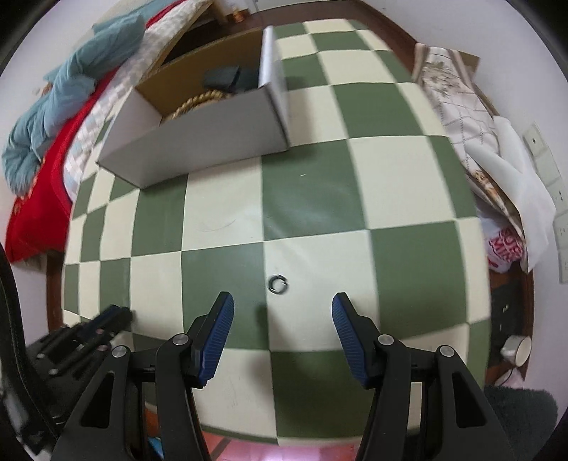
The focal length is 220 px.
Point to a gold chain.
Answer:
(199, 101)

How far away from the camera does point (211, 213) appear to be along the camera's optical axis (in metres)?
0.18

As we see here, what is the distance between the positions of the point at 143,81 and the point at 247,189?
8.00 inches

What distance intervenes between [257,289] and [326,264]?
52 mm

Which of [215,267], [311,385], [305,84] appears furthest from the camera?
[305,84]

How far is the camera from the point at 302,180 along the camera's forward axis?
0.541 feet

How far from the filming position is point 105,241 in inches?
8.33

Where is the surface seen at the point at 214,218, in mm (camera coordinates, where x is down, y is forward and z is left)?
(-19, 176, 57)

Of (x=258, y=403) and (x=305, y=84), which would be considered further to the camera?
(x=305, y=84)

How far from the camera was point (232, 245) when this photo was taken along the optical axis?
0.546 feet

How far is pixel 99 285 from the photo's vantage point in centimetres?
20.0

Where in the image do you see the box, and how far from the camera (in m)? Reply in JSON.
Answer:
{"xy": [212, 141], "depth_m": 0.154}

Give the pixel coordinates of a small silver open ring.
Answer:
(278, 283)

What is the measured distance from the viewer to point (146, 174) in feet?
0.60

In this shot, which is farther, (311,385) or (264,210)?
(264,210)

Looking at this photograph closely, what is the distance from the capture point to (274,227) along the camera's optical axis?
0.16m

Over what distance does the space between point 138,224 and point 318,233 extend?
0.614 ft

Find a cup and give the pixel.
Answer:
(516, 349)

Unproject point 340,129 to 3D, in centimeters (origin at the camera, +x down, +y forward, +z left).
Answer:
(-9.7, 16.8, -5.1)

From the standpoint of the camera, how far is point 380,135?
0.16 meters

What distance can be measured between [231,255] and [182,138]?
10.1 centimetres
